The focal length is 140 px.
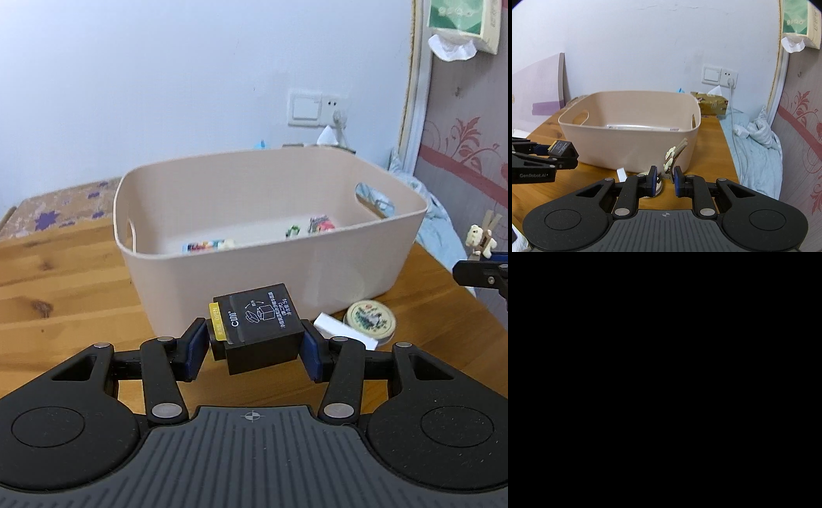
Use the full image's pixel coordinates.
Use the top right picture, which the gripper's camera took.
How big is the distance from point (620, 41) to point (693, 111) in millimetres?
537

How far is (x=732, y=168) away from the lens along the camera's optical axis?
12.53 inches

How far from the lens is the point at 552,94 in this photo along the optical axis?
0.650 m

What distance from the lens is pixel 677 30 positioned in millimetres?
518

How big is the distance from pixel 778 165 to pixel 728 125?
271mm

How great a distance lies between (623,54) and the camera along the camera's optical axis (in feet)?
1.988

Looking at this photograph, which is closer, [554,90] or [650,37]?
[650,37]

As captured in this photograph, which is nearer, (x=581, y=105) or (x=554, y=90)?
(x=581, y=105)

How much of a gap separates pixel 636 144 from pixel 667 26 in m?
0.581

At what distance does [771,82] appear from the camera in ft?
1.885

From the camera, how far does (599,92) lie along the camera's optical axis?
1.260 feet

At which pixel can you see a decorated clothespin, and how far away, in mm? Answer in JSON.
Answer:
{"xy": [674, 156], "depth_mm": 133}

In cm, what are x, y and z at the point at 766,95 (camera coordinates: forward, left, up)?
(62.1, -53.6, 22.2)

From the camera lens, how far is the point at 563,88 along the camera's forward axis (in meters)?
0.731

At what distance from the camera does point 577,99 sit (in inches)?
26.73

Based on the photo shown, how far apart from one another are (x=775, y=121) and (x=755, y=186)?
0.450 m

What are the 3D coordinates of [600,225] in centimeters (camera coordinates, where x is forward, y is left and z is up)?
(4.5, 2.6, -3.5)

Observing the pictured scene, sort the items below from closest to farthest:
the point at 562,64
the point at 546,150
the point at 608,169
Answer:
1. the point at 546,150
2. the point at 608,169
3. the point at 562,64
